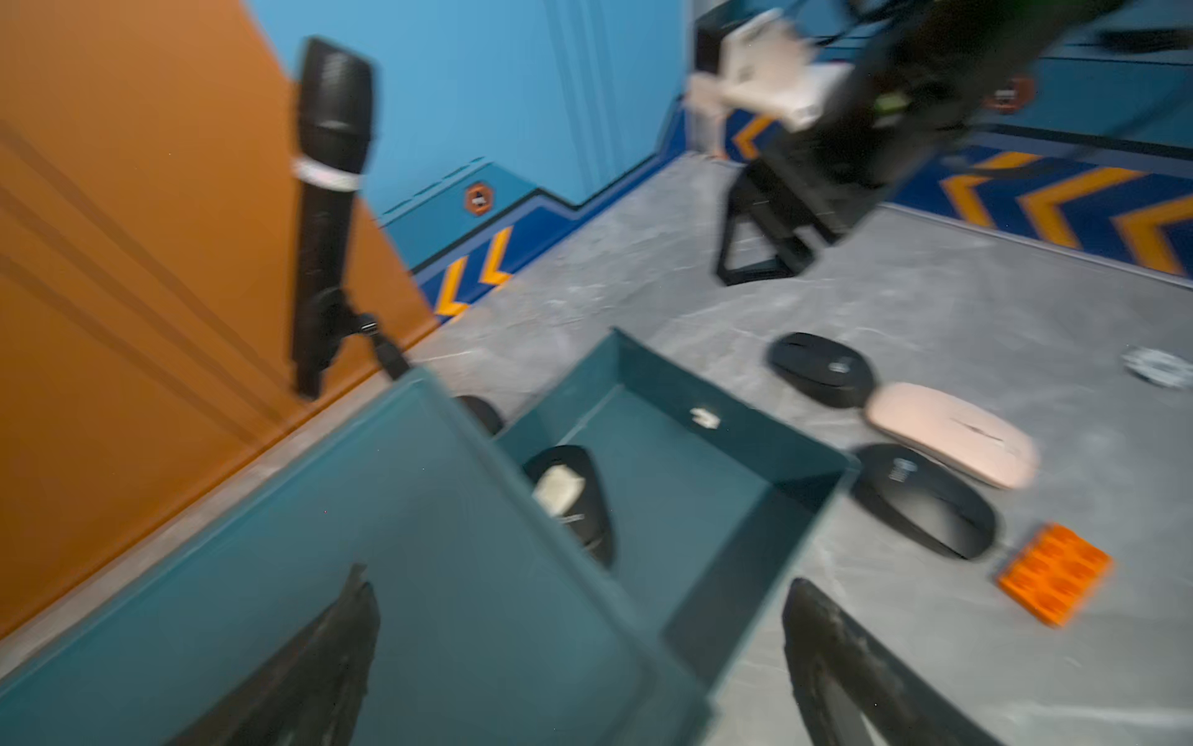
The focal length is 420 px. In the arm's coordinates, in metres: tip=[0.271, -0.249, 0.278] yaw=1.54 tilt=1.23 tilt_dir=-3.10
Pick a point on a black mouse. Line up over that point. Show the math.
Black mouse: at (909, 490)
Spot straight below the gripper: (611, 645)
Offset right in the image ≈ 0.204 m
Offset up in the image ≈ 0.122 m
Image right, in the arm's axes = (cos(yaw), sin(yaw)) = (cos(1.54), sin(1.54)) = (0.031, 1.000)
Image up, in the arm's axes = (-sin(yaw), cos(yaw)) = (-1.000, 0.031)
Move = offset right × image right + offset up × image up = 0.204 × (0.031, 1.000) + 0.122 × (-1.000, 0.031) = (-0.116, 0.208) m
New position = tip + move = (0.271, -0.249) + (-0.116, 0.208) = (0.155, -0.041) m
Length of the move = √((-0.116)² + 0.208²) = 0.238 m
Lined up before moving (within 0.02 m)? 0.238 ≥ 0.02, so no
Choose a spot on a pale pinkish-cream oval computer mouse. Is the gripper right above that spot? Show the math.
Pale pinkish-cream oval computer mouse: at (938, 423)
Spot straight below the gripper: (611, 645)
Offset right in the image ≈ 0.253 m
Offset up in the image ≈ 0.174 m
Image right, in the arm's axes = (cos(yaw), sin(yaw)) = (cos(1.54), sin(1.54)) = (0.031, 1.000)
Image up, in the arm's axes = (-sin(yaw), cos(yaw)) = (-1.000, 0.031)
Move = offset right × image right + offset up × image up = 0.253 × (0.031, 1.000) + 0.174 × (-1.000, 0.031) = (-0.166, 0.258) m
New position = tip + move = (0.271, -0.249) + (-0.166, 0.258) = (0.105, 0.009) m
Length of the move = √((-0.166)² + 0.258²) = 0.307 m
Lined up (within 0.02 m)? 0.307 ≥ 0.02, so no
